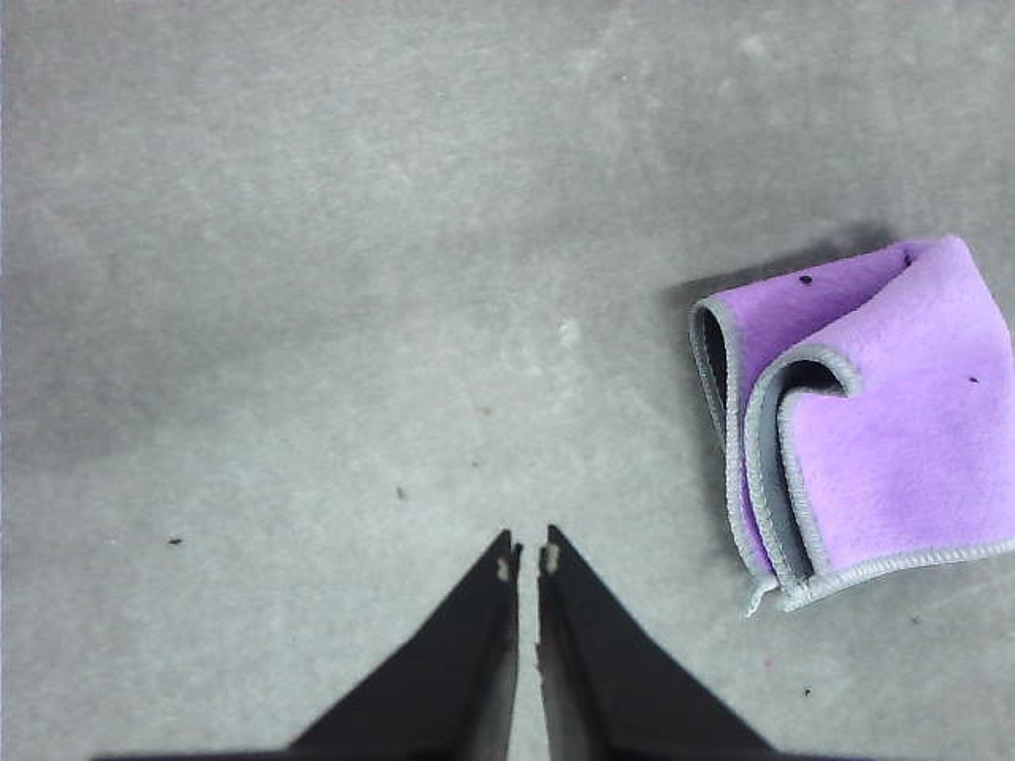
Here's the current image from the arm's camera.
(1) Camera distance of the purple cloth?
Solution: about 280 millimeters
